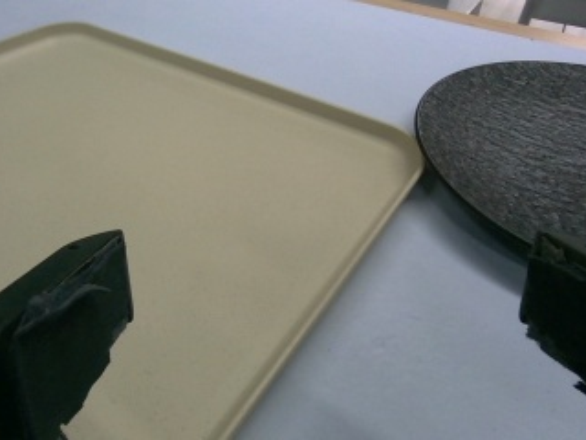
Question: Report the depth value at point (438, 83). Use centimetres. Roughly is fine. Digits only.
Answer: 27

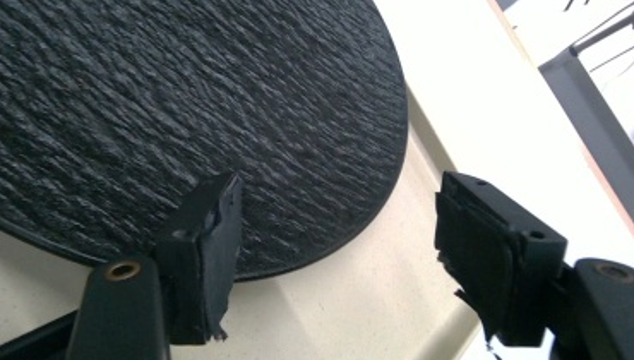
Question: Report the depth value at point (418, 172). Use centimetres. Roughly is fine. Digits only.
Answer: 22

